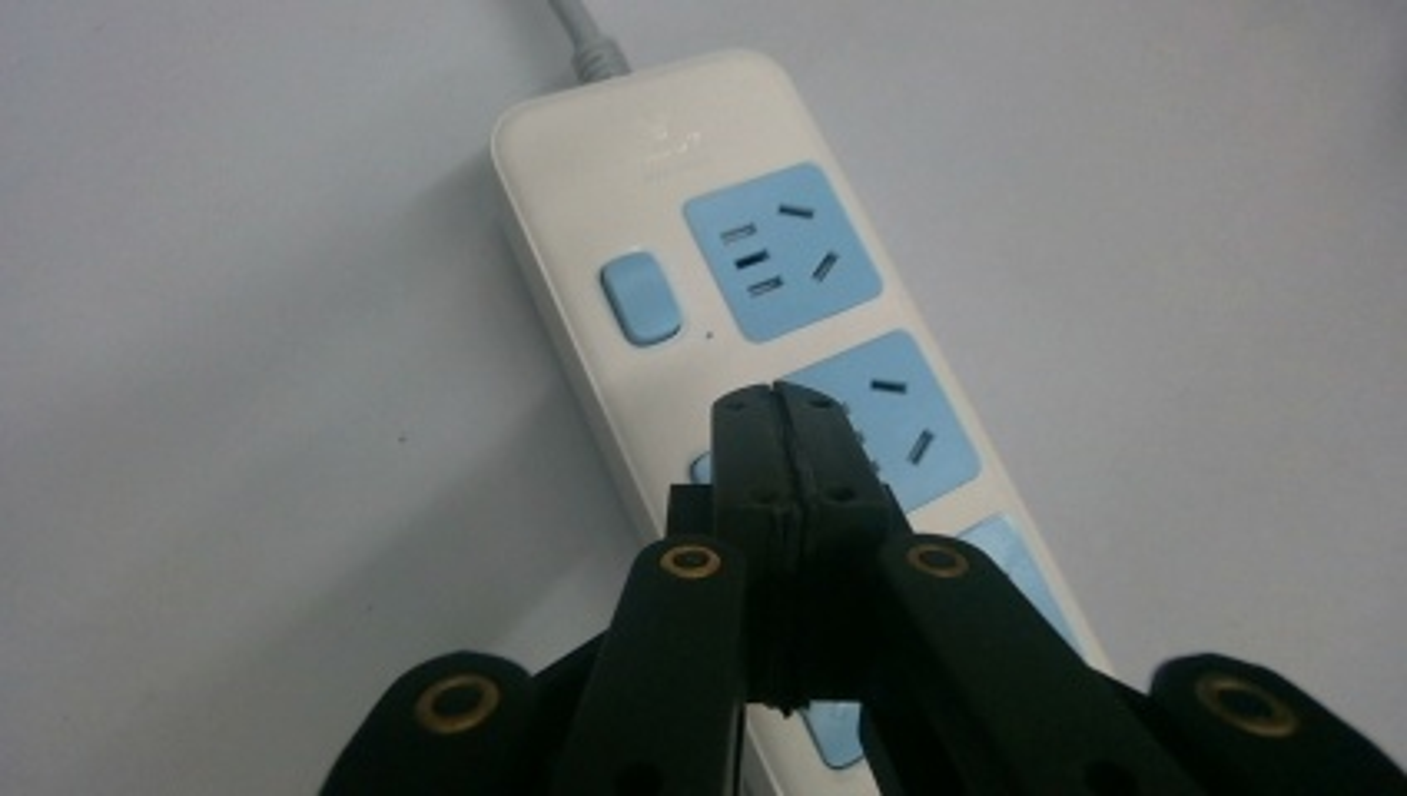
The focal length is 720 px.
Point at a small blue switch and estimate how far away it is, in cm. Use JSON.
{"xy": [632, 273], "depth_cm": 14.4}
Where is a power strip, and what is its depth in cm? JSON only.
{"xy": [711, 273], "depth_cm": 14.8}
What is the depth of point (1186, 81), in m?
0.232
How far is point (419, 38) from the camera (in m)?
0.181
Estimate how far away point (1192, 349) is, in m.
0.202
